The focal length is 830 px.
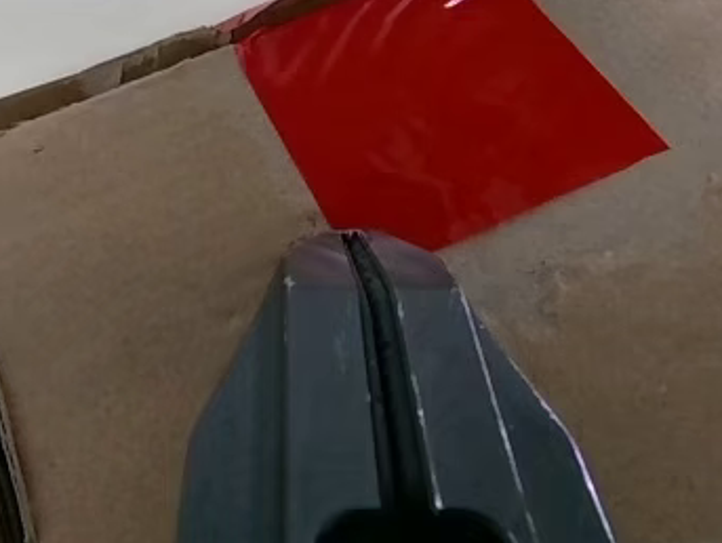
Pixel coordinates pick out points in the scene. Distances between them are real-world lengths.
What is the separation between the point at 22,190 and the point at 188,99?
2.8 centimetres

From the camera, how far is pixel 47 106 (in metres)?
0.125

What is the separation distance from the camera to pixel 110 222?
0.112 metres

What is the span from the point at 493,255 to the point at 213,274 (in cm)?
3.6

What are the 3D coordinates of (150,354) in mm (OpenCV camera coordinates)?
(-26, 10, 101)

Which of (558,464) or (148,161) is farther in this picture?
(148,161)

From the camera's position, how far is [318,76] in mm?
125

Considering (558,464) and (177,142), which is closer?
(558,464)

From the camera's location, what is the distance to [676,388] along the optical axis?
0.099 metres

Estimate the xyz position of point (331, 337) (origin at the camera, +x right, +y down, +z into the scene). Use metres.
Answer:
(-0.003, 0.006, 0.071)

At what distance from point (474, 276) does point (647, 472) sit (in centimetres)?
3.0

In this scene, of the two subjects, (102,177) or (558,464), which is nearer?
(558,464)

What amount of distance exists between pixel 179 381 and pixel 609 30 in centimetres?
8.4

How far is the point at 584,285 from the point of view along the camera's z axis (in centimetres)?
10.6

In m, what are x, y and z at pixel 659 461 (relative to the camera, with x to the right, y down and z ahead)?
(0.032, 0.021, 0.094)

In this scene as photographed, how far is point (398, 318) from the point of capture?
0.075m

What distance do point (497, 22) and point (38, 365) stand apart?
8.5 cm

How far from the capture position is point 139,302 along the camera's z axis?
105 millimetres

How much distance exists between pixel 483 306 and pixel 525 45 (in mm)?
47

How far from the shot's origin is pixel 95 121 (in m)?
0.121

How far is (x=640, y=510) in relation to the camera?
0.299 feet
